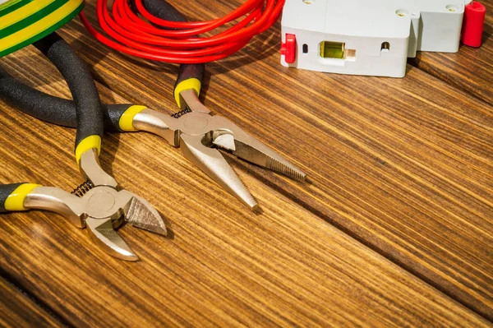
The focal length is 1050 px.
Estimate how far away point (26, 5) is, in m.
0.418
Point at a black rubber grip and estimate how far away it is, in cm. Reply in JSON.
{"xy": [76, 85], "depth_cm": 41.0}
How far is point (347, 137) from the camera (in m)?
0.416
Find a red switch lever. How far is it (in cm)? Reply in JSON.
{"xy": [289, 48], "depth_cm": 43.8}
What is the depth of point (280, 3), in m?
0.447
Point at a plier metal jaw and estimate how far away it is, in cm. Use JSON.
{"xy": [211, 140], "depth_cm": 40.9}
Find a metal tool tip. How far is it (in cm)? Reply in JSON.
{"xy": [145, 217], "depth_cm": 37.8}
